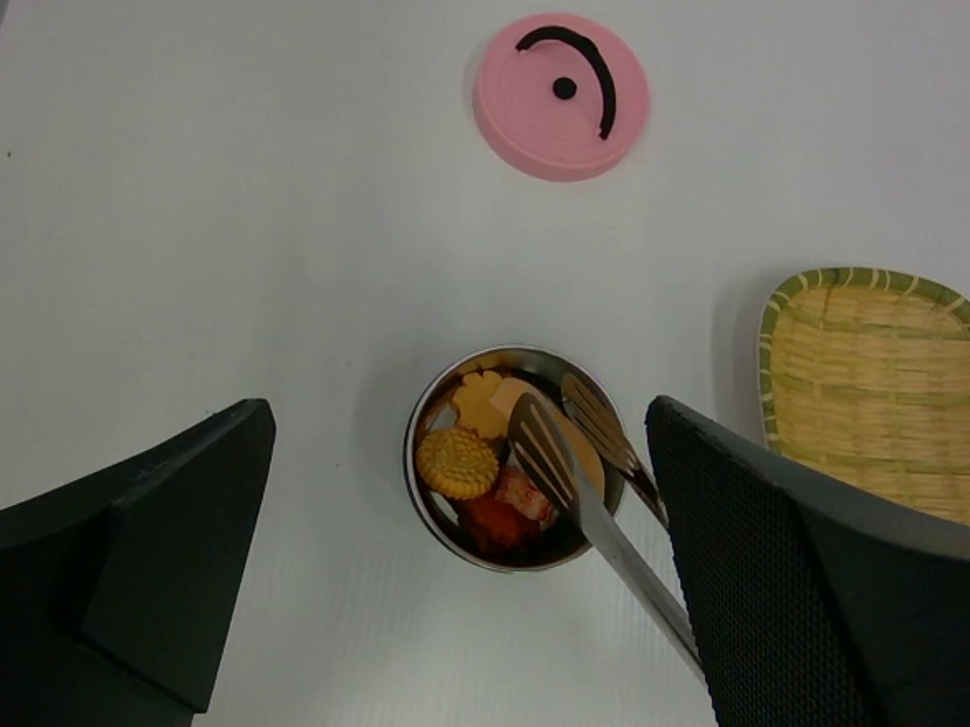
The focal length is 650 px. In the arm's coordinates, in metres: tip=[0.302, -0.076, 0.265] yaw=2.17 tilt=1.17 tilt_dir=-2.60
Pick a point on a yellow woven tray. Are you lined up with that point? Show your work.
Yellow woven tray: pixel (863, 346)
Where the gripper would land, going straight down: (409, 474)
Gap right in the image ≈ 0.306 m
Gap up in the image ≈ 0.089 m
Image right, in the arm's axes = (cos(yaw), sin(yaw)) = (cos(2.17), sin(2.17)) = (-0.564, 0.826)
Image up, in the arm's axes = (-sin(yaw), cos(yaw)) = (-0.826, -0.564)
Move = gap right * image right + gap up * image up = 0.306 * (-0.564, 0.826) + 0.089 * (-0.826, -0.564) = (-0.246, 0.203) m
New position = tip + move = (0.302, -0.076) + (-0.246, 0.203) = (0.056, 0.127) m
Distance to move = sqrt((-0.246)^2 + 0.203^2) = 0.319 m
Lined up (within 0.02 m)? 0.319 >= 0.02, so no
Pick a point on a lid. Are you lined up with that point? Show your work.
Lid: pixel (561, 88)
Where the gripper would land, going straight down: (409, 474)
Gap right in the image ≈ 0.102 m
Gap up in the image ≈ 0.262 m
Image right, in the arm's axes = (cos(yaw), sin(yaw)) = (cos(2.17), sin(2.17)) = (-0.564, 0.826)
Image up, in the arm's axes = (-sin(yaw), cos(yaw)) = (-0.826, -0.564)
Move = gap right * image right + gap up * image up = 0.102 * (-0.564, 0.826) + 0.262 * (-0.826, -0.564) = (-0.274, -0.064) m
New position = tip + move = (0.302, -0.076) + (-0.274, -0.064) = (0.028, -0.140) m
Distance to move = sqrt((-0.274)^2 + (-0.064)^2) = 0.281 m
Lined up (within 0.02 m)? 0.281 >= 0.02, so no
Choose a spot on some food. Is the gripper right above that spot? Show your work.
Food: pixel (459, 466)
Where the gripper would land, going straight down: (409, 474)
Gap right in the image ≈ 0.029 m
Gap up in the image ≈ 0.007 m
Image right, in the arm's axes = (cos(yaw), sin(yaw)) = (cos(2.17), sin(2.17)) = (-0.564, 0.826)
Image up, in the arm's axes = (-sin(yaw), cos(yaw)) = (-0.826, -0.564)
Move = gap right * image right + gap up * image up = 0.029 * (-0.564, 0.826) + 0.007 * (-0.826, -0.564) = (-0.022, 0.020) m
New position = tip + move = (0.302, -0.076) + (-0.022, 0.020) = (0.280, -0.056) m
Distance to move = sqrt((-0.022)^2 + 0.020^2) = 0.030 m
Lined up (within 0.02 m)? 0.030 >= 0.02, so no
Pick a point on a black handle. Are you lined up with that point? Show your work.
Black handle: pixel (550, 32)
Where the gripper would land, going straight down: (409, 474)
Gap right in the image ≈ 0.093 m
Gap up in the image ≈ 0.301 m
Image right, in the arm's axes = (cos(yaw), sin(yaw)) = (cos(2.17), sin(2.17)) = (-0.564, 0.826)
Image up, in the arm's axes = (-sin(yaw), cos(yaw)) = (-0.826, -0.564)
Move = gap right * image right + gap up * image up = 0.093 * (-0.564, 0.826) + 0.301 * (-0.826, -0.564) = (-0.301, -0.093) m
New position = tip + move = (0.302, -0.076) + (-0.301, -0.093) = (0.001, -0.169) m
Distance to move = sqrt((-0.301)^2 + (-0.093)^2) = 0.315 m
Lined up (within 0.02 m)? 0.315 >= 0.02, so no
